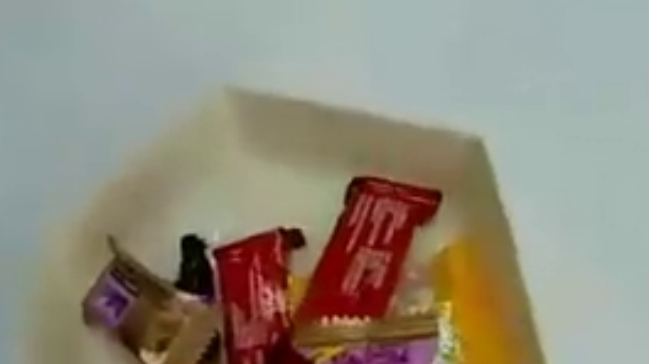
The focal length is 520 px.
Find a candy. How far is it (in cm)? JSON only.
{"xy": [355, 279], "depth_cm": 17.0}
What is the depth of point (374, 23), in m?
0.260
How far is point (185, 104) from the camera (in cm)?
25.7
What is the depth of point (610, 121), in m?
0.217
